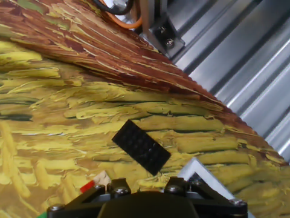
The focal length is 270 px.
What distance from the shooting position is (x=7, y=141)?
0.316 metres

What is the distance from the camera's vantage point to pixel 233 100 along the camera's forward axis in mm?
320

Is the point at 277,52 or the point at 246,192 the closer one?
the point at 246,192

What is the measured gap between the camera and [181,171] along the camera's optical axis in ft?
1.013

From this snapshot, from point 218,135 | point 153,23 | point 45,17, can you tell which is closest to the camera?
point 153,23

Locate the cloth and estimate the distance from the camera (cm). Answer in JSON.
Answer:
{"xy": [29, 121], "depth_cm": 31.8}

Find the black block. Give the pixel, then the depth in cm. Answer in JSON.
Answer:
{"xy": [140, 146], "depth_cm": 31.2}

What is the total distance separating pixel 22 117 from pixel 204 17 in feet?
0.806

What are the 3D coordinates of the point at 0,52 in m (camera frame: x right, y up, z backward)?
(-0.157, 0.062, -0.303)

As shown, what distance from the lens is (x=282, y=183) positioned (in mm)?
307

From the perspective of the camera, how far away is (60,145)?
1.031 ft

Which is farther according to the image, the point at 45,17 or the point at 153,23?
the point at 45,17

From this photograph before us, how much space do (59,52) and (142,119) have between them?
128 mm

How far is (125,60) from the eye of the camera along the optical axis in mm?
326

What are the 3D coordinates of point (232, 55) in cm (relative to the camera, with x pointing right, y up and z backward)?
(10.5, 6.4, -32.7)

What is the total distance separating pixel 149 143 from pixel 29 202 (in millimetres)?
148

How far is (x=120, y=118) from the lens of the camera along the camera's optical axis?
31.6 centimetres

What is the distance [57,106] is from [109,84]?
0.224 feet

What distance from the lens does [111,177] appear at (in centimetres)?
31.0
